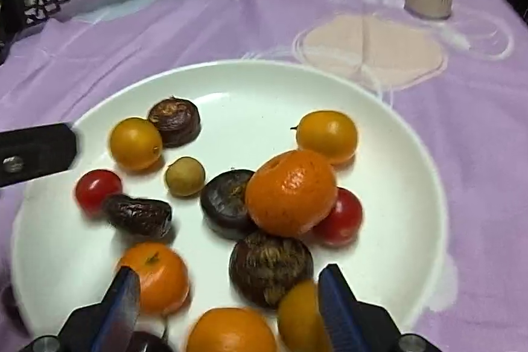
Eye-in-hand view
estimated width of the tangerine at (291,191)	0.044 meters
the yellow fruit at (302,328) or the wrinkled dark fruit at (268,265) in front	The yellow fruit
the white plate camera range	0.209 meters
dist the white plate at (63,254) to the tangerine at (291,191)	0.144 meters
